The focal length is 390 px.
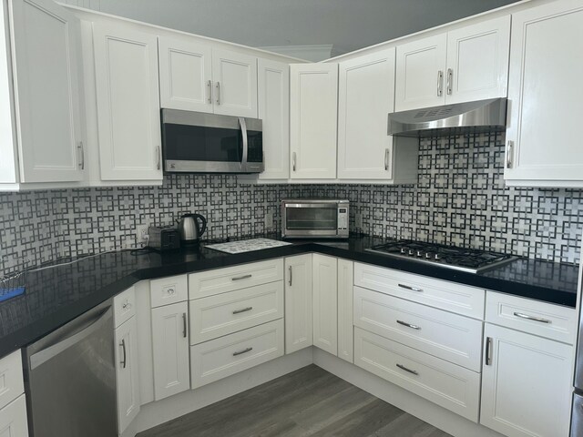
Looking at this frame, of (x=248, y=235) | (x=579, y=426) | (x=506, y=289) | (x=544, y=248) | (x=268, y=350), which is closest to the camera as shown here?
(x=579, y=426)

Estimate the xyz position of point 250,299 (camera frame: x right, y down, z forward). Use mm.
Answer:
(-262, 516, 2465)

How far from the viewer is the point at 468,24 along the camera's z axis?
2160 mm

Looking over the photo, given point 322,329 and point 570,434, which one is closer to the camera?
point 570,434

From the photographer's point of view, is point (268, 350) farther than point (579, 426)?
Yes

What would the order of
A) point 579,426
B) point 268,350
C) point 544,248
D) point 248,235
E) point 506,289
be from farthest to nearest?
1. point 248,235
2. point 268,350
3. point 544,248
4. point 506,289
5. point 579,426

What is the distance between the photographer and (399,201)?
2881mm

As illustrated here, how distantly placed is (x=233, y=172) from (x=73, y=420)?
1.61 m

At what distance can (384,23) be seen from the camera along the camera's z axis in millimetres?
3236

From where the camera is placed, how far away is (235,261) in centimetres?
234

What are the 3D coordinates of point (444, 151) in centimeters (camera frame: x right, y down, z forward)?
(102, -44, 258)

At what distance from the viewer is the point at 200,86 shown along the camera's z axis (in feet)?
8.02

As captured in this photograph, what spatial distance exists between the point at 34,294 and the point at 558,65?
2.55 metres

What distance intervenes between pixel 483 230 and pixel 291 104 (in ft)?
5.17

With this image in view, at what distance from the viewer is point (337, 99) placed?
9.31 ft

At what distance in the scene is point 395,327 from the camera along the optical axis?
90.7 inches

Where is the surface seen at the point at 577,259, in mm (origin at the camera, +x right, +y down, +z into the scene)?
(1506, 219, 2055)

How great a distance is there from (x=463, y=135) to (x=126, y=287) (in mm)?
2155

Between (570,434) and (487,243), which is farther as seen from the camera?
(487,243)

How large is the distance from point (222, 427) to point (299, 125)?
6.71 ft

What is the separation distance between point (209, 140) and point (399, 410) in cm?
205

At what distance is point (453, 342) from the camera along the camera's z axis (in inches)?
79.6

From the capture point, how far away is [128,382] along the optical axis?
196cm
